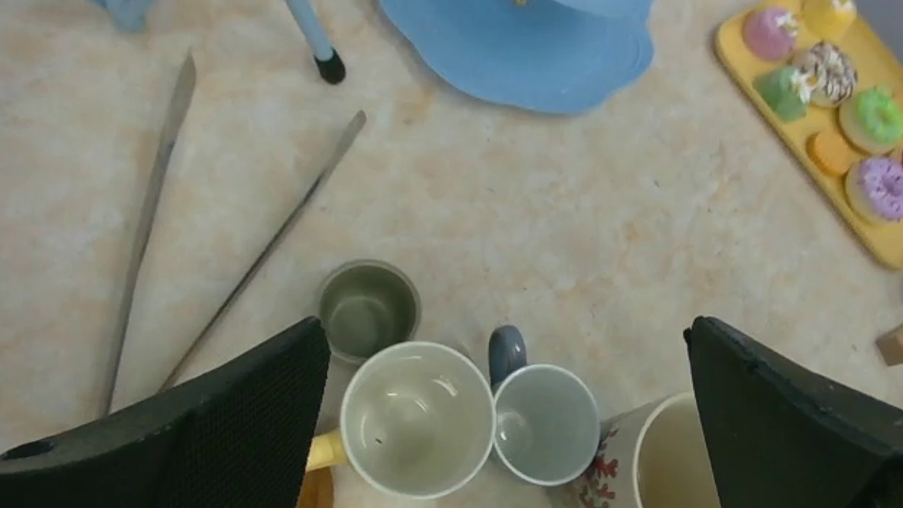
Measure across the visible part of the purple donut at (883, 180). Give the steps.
True size ~ 6.2 cm
Edge pixels: (872, 159), (902, 217)
Size in pixels = sqrt((902 - 872)**2 + (217 - 159)**2) = 65 px
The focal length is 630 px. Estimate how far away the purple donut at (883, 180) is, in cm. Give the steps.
Depth = focal length * true size / size in pixels = 630 * 6.2 / 65 = 60.1 cm
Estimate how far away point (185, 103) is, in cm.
44.3
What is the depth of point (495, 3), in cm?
55.9
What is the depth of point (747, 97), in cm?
62.8
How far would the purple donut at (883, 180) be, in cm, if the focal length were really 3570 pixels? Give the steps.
Depth = focal length * true size / size in pixels = 3570 * 6.2 / 65 = 340.5 cm
